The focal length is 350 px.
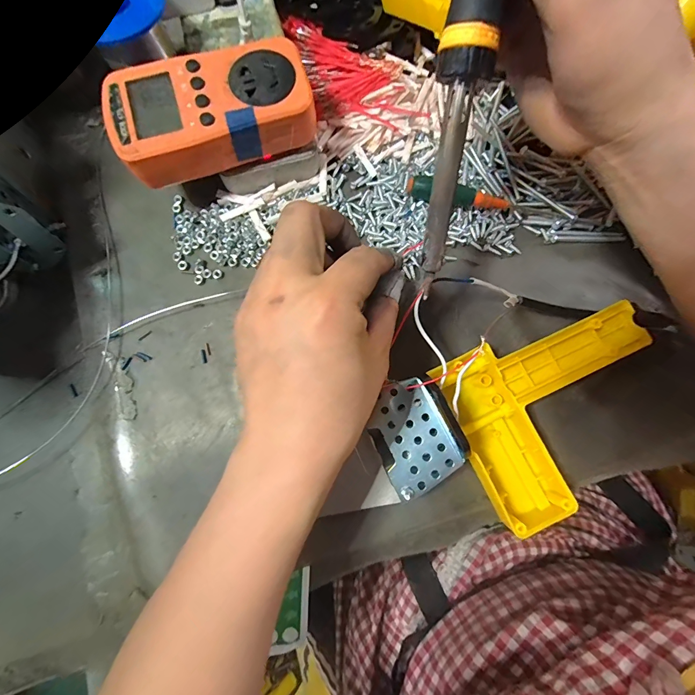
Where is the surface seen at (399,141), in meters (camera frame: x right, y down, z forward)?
(0.041, -0.165, 0.280)

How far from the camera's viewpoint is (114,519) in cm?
23.6

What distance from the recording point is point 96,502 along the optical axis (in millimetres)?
238

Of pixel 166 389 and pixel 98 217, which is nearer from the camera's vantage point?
pixel 166 389

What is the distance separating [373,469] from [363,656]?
197 mm

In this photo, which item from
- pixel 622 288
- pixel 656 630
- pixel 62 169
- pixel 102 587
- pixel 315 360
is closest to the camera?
pixel 315 360

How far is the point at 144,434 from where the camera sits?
0.247 m

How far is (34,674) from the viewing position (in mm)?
243

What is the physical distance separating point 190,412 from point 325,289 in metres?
0.166

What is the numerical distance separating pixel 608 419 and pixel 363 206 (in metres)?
0.244

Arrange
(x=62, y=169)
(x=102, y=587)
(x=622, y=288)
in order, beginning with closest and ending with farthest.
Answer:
(x=102, y=587) → (x=622, y=288) → (x=62, y=169)

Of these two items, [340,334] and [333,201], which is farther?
[333,201]

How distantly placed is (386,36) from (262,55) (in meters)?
0.135

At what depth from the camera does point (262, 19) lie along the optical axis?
28.5 centimetres

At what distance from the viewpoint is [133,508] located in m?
0.237

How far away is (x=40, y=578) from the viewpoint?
23.0 cm

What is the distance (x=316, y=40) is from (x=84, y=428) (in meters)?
0.361

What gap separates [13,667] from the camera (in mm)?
234

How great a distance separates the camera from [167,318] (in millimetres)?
267

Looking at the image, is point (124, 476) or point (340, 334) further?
point (124, 476)

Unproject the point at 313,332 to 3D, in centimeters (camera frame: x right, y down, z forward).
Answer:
(-1.3, -0.6, 13.5)

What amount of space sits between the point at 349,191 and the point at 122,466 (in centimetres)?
26.4

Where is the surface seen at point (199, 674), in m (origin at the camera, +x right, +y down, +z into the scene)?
(-0.065, 0.143, 0.153)
